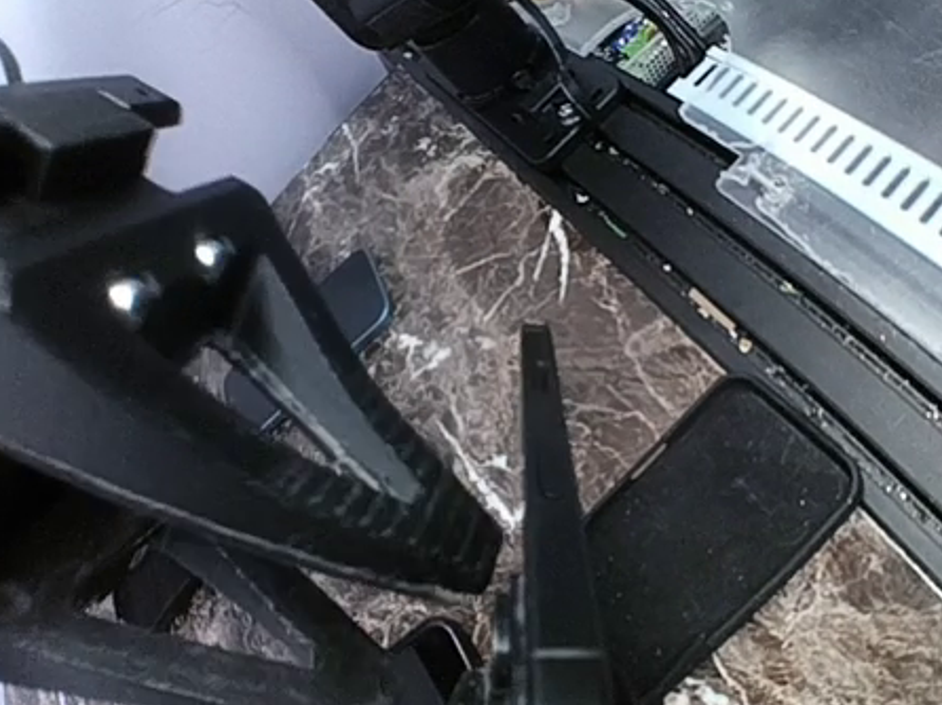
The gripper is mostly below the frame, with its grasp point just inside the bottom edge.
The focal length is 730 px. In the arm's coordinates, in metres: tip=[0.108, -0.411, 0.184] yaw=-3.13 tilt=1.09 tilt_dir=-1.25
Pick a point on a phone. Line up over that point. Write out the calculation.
Phone: pixel (698, 530)
Spot straight below the gripper: (799, 699)
Offset right in the image ≈ -0.029 m
Offset up in the image ≈ 0.069 m
Image right, in the arm's axes = (cos(yaw), sin(yaw)) = (cos(-3.13), sin(-3.13)) = (-1.000, -0.012)
Image up, in the arm's axes = (-sin(yaw), cos(yaw)) = (0.012, -1.000)
Move = offset right * image right + offset up * image up = -0.029 * (-1.000, -0.012) + 0.069 * (0.012, -1.000) = (0.030, -0.069) m
Goal = tip + move = (0.108, -0.411) + (0.030, -0.069) = (0.138, -0.480) m
Distance to move = sqrt(0.030^2 + (-0.069)^2) = 0.075 m
Lined up before moving (within 0.02 m)? 0.075 >= 0.02, so no
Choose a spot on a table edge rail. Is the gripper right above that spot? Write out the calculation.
Table edge rail: pixel (862, 372)
Spot straight below the gripper: (799, 699)
Offset right in the image ≈ 0.044 m
Offset up in the image ≈ 0.114 m
Image right, in the arm's axes = (cos(yaw), sin(yaw)) = (cos(-3.13), sin(-3.13)) = (-1.000, -0.012)
Image up, in the arm's axes = (-sin(yaw), cos(yaw)) = (0.012, -1.000)
Move = offset right * image right + offset up * image up = 0.044 * (-1.000, -0.012) + 0.114 * (0.012, -1.000) = (-0.043, -0.115) m
Goal = tip + move = (0.108, -0.411) + (-0.043, -0.115) = (0.065, -0.526) m
Distance to move = sqrt((-0.043)^2 + (-0.115)^2) = 0.123 m
Lined up (within 0.02 m)? 0.123 >= 0.02, so no
